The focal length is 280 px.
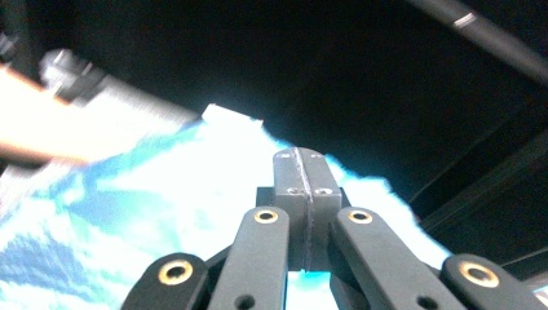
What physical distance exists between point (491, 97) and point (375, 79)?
49.7 cm

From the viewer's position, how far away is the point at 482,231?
4.133 ft

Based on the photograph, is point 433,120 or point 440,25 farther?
point 433,120

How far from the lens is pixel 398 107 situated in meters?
1.130

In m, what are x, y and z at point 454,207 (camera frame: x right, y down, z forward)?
(0.905, 0.264, 1.396)

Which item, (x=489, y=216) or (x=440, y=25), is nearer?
(x=440, y=25)

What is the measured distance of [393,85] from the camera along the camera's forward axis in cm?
106.5

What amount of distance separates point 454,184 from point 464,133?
31.7 centimetres

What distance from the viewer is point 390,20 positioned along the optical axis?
3.005ft

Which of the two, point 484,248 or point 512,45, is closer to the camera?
point 512,45

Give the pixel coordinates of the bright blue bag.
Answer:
(129,213)

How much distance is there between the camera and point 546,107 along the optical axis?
1.142 m

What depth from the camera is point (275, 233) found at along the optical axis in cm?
6.8

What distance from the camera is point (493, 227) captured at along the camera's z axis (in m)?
1.226

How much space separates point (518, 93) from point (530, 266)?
2.282 feet

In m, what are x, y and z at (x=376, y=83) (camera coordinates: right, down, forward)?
(0.390, -0.269, 1.057)

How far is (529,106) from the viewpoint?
1.135 meters

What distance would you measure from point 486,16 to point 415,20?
220 mm
